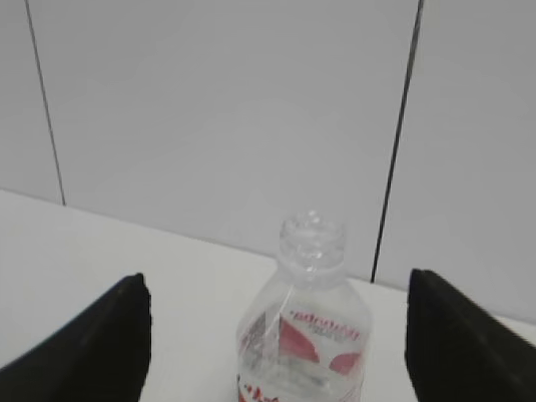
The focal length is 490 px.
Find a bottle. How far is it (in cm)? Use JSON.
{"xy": [300, 361], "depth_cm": 22.2}
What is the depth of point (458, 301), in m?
0.099
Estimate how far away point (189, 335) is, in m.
0.460
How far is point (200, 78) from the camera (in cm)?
48.6
